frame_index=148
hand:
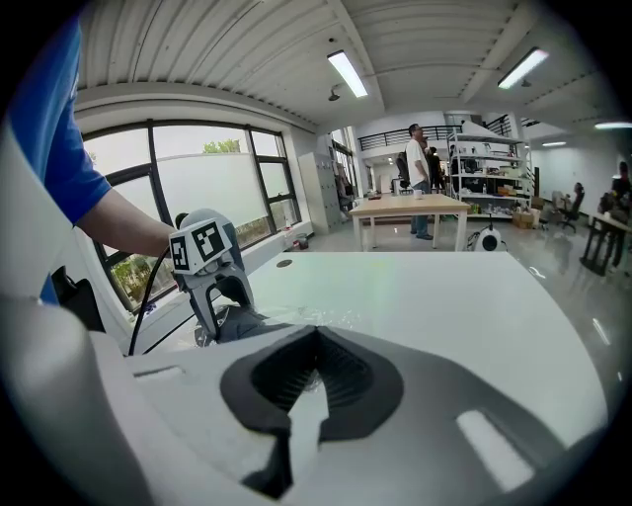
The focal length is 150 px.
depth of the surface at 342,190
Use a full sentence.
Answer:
The z-distance from the camera to the surface at 342,190 is 4.28m.
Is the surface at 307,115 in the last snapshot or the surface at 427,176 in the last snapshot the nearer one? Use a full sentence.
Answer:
Of the two, the surface at 307,115 in the last snapshot and the surface at 427,176 in the last snapshot, the one nearest the camera is the surface at 427,176 in the last snapshot.
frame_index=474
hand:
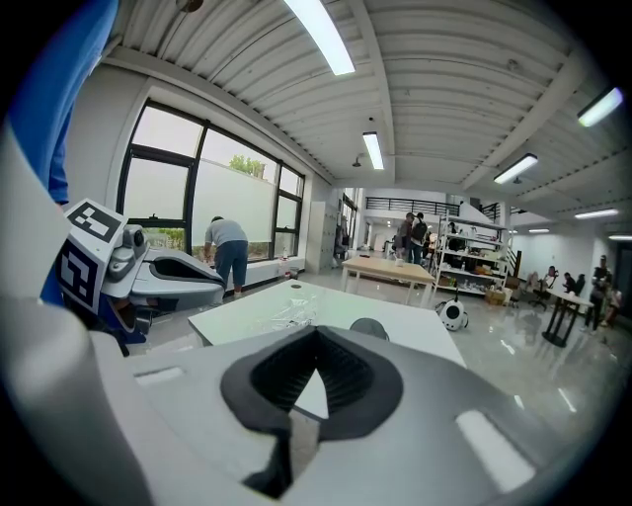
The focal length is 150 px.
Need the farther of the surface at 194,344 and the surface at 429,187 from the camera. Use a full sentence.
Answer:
Between the surface at 194,344 and the surface at 429,187, the object deeper in the scene is the surface at 429,187.
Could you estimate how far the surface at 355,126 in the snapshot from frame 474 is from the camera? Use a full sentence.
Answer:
The camera is separated from the surface at 355,126 in the snapshot from frame 474 by 1.97m.
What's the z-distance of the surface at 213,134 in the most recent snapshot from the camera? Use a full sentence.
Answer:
The surface at 213,134 in the most recent snapshot is at a depth of 1.62m.
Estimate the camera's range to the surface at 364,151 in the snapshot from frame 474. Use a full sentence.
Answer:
The surface at 364,151 in the snapshot from frame 474 lies at roughly 2.74m from the camera.
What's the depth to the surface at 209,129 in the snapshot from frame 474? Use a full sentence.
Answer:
The camera is separated from the surface at 209,129 in the snapshot from frame 474 by 1.53m.
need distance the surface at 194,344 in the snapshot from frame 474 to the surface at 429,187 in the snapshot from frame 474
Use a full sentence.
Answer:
The surface at 194,344 in the snapshot from frame 474 and the surface at 429,187 in the snapshot from frame 474 sit about 5.49m from each other.
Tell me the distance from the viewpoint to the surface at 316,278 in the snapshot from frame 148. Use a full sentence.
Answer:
From the lens, the surface at 316,278 in the snapshot from frame 148 is about 0.40m away.
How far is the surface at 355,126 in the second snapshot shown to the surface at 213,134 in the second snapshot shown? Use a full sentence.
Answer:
The vector from the surface at 355,126 in the second snapshot shown to the surface at 213,134 in the second snapshot shown has a length of 2.25m.
